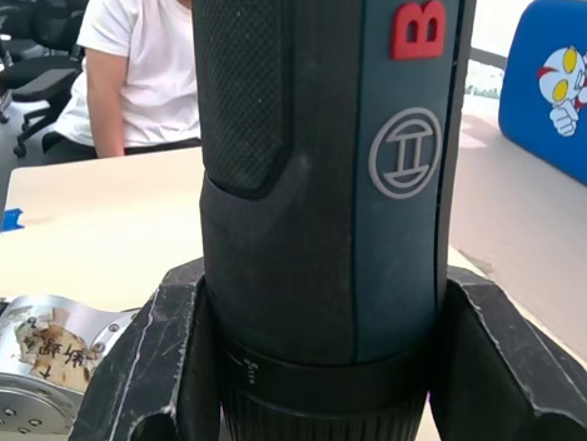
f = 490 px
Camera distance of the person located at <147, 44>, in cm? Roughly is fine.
Roughly 110 cm.
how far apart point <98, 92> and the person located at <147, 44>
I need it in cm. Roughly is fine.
My estimate is 15 cm.
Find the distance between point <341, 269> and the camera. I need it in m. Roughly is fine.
Depth: 0.06 m.
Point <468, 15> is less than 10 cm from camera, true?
Yes.
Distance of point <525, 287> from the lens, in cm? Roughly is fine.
About 40 cm.
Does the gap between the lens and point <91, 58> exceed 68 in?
No.
